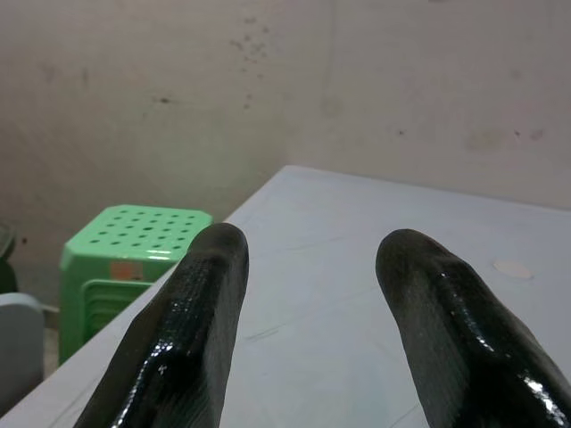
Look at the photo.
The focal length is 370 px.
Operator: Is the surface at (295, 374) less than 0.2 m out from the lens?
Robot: no
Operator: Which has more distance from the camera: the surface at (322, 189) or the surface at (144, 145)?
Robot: surface at (144, 145)
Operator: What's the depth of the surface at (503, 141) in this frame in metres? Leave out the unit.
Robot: 0.87
